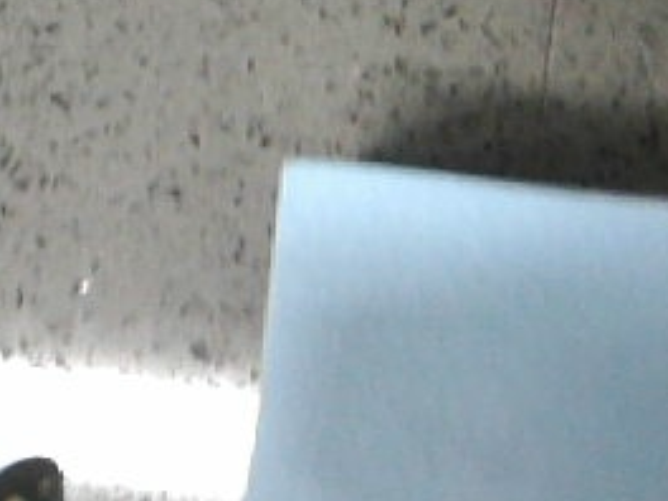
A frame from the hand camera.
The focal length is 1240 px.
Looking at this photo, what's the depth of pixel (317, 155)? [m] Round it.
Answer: Roughly 0.23 meters.
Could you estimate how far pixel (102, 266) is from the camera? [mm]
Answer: Roughly 231 millimeters.
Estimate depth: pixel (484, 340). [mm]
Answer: Roughly 165 millimeters.
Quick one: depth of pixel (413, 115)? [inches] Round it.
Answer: Roughly 9 inches.
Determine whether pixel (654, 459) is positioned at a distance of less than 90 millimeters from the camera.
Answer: No.
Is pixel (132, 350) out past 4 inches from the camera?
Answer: Yes.
